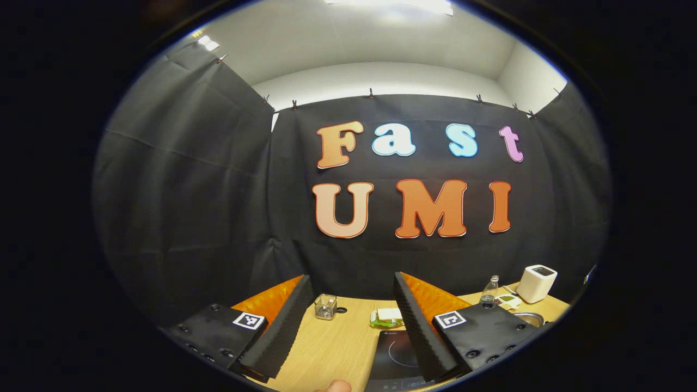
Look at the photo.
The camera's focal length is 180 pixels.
> Tell me the distance from the viewpoint to the sandwich @ (387, 317). Use a full sentence.
The camera depth at the sandwich @ (387, 317) is 49.5 cm.
> Tell me the distance from the viewpoint to point (375, 100). Use a full sentence.
The camera depth at point (375, 100) is 96.2 cm.
> Tell me the distance from the viewpoint to the cup @ (325, 305). Use a full sentence.
The camera depth at the cup @ (325, 305) is 54.9 cm.
> Tell me the distance from the viewpoint to point (386, 111). Use a full sentence.
The camera depth at point (386, 111) is 92.5 cm.
> Tell me the distance from the viewpoint to point (369, 122). Use a full sentence.
The camera depth at point (369, 122) is 93.3 cm.
> Tell me the distance from the viewpoint to point (231, 159). Use a full sentence.
The camera depth at point (231, 159) is 69.1 cm.
> So how far away from us is point (309, 229) in this picture? Use a full sentence.
The depth of point (309, 229) is 91.7 cm.
> Range to point (386, 261)? Use a full sentence.
As far as I can tell, point (386, 261) is 77.7 cm from the camera.
